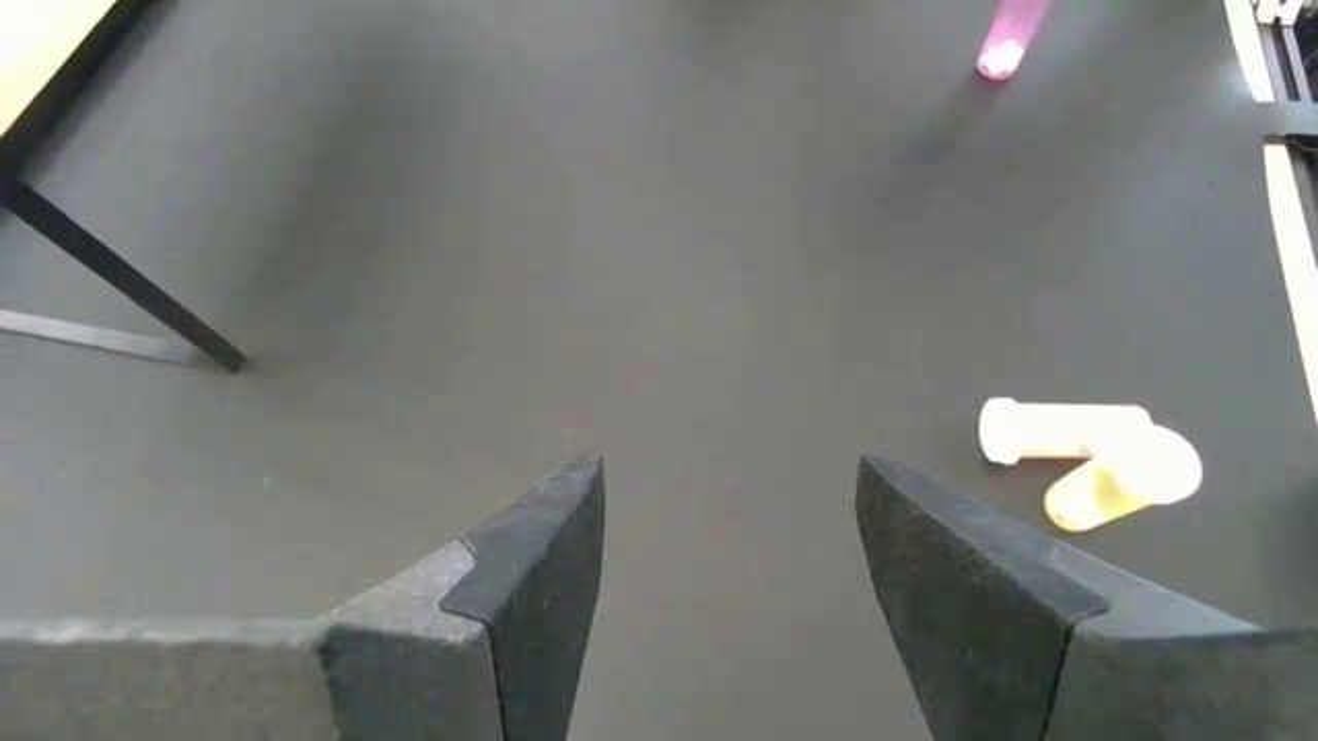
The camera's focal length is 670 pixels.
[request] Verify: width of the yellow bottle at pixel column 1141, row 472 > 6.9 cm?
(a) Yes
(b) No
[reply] b
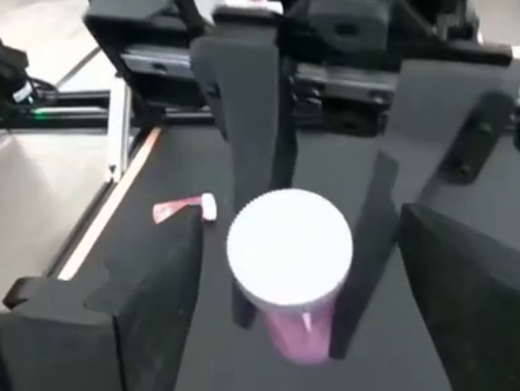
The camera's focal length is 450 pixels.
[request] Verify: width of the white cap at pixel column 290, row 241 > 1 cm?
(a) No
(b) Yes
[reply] b
